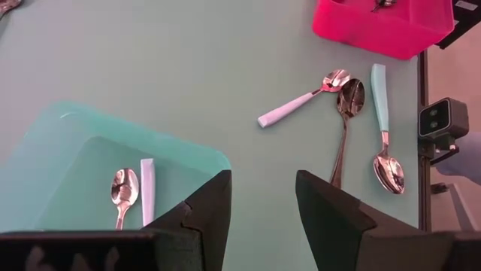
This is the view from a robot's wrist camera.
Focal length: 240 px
up/down move to align with the all-metal spoon near (124, 192) (tool frame)	Down by 0.09 m.
lateral correction for the pale blue handle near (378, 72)	Right by 0.19 m.
claw tip to the pale-handled spoon near (388, 169) distance	0.26 m.
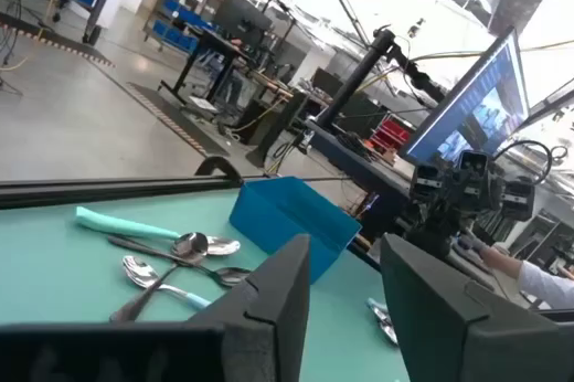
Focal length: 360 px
up/down move to align with the spoon near (140, 272) (tool frame)	Down by 0.14 m.
lateral correction for the spoon near (140, 272)	Left by 0.18 m.
